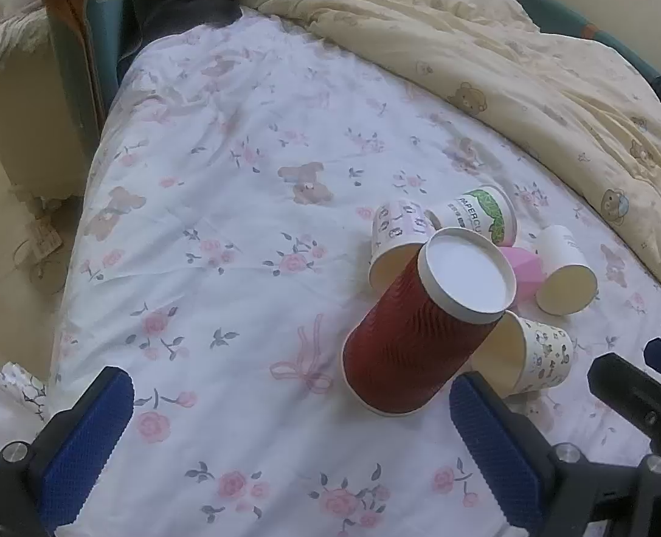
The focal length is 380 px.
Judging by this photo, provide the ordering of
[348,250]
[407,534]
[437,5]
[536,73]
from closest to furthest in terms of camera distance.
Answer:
[407,534] → [348,250] → [536,73] → [437,5]

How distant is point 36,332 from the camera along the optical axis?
2.162 feet

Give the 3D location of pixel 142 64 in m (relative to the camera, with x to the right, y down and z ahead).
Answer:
(-0.275, -0.310, 0.453)

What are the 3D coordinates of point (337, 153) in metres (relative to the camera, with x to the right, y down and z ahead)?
(0.010, -0.137, 0.435)

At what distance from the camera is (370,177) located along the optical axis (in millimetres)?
421

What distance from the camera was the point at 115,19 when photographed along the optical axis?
15.29 inches

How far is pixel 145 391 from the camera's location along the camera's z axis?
21.4cm

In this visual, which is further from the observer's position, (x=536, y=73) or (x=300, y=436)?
(x=536, y=73)

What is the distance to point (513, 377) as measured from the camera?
0.248 metres

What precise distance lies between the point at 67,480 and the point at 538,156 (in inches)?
24.86

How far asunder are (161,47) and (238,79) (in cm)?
16.6

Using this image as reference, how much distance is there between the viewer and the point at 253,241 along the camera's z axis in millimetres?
330

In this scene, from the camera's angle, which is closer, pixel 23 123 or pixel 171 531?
pixel 171 531

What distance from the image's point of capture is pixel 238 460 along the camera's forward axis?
21.1cm

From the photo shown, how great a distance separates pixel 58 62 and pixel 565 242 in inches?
26.88

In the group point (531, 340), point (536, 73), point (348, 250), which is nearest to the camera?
point (531, 340)

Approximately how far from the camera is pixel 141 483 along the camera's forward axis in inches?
6.91

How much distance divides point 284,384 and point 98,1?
0.503m

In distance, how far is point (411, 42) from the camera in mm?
566

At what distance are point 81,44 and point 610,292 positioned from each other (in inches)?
29.35

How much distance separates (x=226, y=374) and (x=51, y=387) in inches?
5.23

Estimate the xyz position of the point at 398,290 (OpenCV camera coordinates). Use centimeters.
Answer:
(3.9, 1.2, 21.2)

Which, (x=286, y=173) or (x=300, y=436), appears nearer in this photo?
(x=300, y=436)
